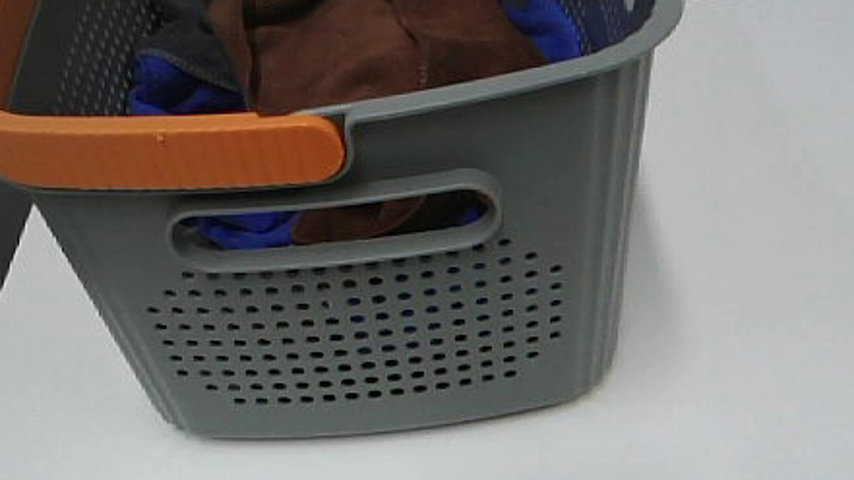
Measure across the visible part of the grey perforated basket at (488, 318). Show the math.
Real size ≈ 24.6 cm
Opposite edges: (142, 382), (645, 104)
Apparent size = √((645 − 142)² + (382 − 104)²) = 575 px
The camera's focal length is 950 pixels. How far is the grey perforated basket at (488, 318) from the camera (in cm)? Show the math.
Depth = focal length × real size / apparent size = 950 × 24.6 / 575 = 40.6 cm
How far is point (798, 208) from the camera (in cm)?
53.8
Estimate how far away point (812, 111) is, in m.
0.594
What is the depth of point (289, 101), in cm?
47.3
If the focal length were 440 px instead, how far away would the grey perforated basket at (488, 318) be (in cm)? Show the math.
Depth = focal length × real size / apparent size = 440 × 24.6 / 575 = 18.8 cm
